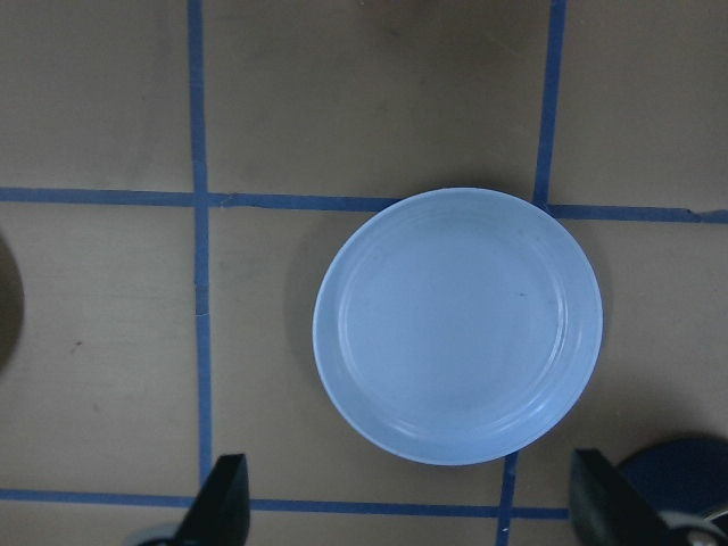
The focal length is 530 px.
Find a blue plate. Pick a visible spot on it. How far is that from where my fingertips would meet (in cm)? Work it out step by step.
Where the fingertips would meet: pixel (405, 463), depth ≈ 16.0 cm
Blue plate: pixel (458, 312), depth ≈ 38.6 cm
Forward = object depth - fingertip depth = 38.6 - 16.0 = 22.6 cm
Right of the fingertips ≈ 5.6 cm
Down from the fingertips ≈ -2.9 cm
Distance = √(forward² + right² + down²) = √(22.6² + 5.6² + (-2.9)²) = 23.5 cm
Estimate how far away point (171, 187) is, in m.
0.373
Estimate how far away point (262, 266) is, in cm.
38.4
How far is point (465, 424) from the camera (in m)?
0.399
